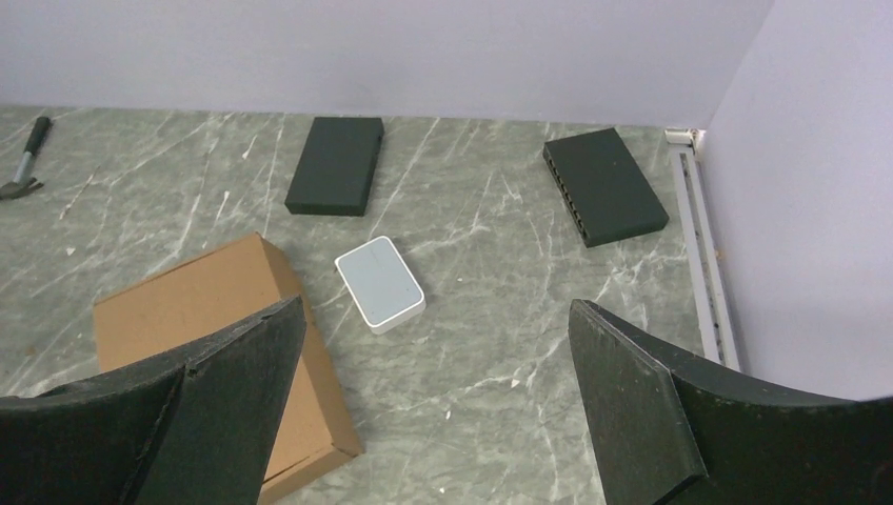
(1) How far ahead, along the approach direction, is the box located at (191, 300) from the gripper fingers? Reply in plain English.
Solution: Depth-wise, along the approach, the box located at (191, 300) lies in front of the fingers by 18.1 cm.
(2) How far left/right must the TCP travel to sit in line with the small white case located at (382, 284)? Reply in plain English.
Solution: To be in line with the small white case located at (382, 284), the fingertips should slide 7.6 cm to the left.
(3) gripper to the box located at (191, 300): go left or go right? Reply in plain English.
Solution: From the hand's current position, the box located at (191, 300) is to the left.
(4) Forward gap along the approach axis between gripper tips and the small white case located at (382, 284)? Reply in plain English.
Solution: In the pointing direction, the distance still to close between the jaws and the small white case located at (382, 284) is 22.0 cm.
